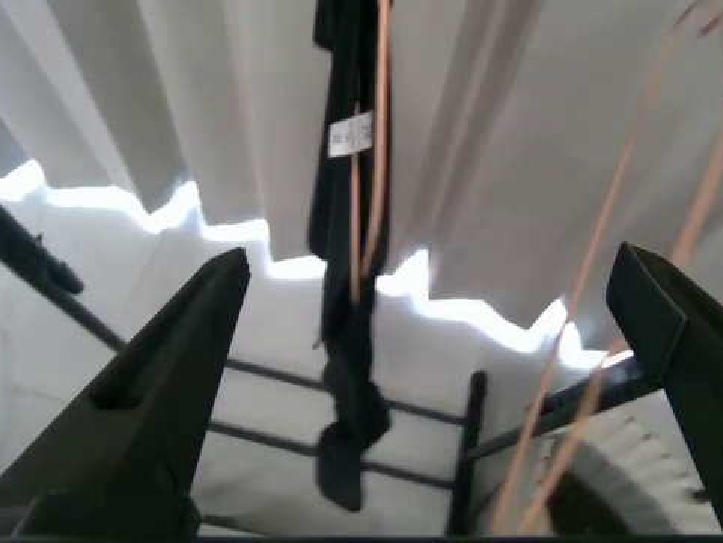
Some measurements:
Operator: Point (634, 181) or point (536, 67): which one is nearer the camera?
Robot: Point (536, 67).
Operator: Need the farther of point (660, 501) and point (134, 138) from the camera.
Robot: Point (134, 138).
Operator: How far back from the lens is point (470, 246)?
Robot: About 99.6 cm.
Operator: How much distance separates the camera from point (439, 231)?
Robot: About 100.9 cm.
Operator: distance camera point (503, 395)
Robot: About 110.4 cm.
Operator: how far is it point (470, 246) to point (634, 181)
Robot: About 34.5 cm.
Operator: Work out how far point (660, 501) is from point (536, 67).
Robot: About 69.2 cm.
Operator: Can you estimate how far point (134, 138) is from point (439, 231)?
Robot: About 66.4 cm.
